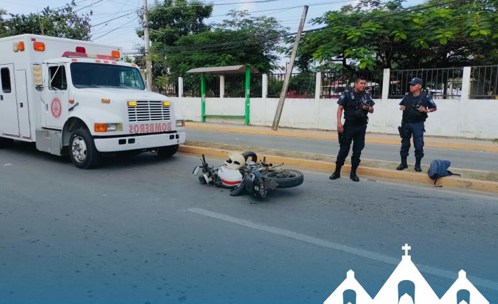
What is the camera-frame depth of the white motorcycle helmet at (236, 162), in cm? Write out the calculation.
Edges: (224, 162), (245, 162)
Real span across the line of sight ≈ 33.1 cm
Span in pixels = 245 - 224 = 21 px
Focal length ≈ 390 px
Distance = focal length × real span / span in pixels = 390 × 33.1 / 21 = 614.7 cm
